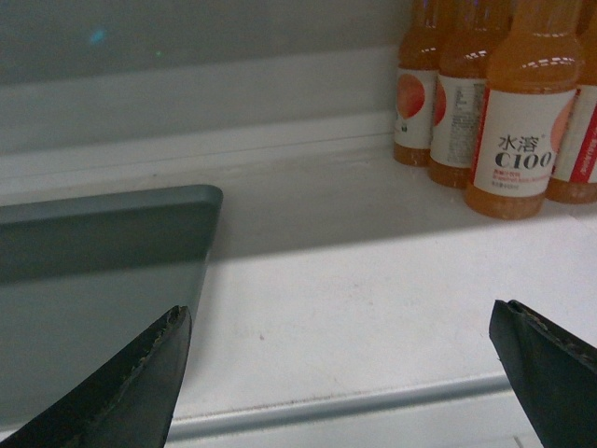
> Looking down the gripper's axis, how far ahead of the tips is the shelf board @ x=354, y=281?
0.142 m
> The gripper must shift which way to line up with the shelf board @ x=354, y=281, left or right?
right
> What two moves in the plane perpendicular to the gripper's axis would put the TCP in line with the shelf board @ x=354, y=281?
right: 0.025 m / down: 0.099 m
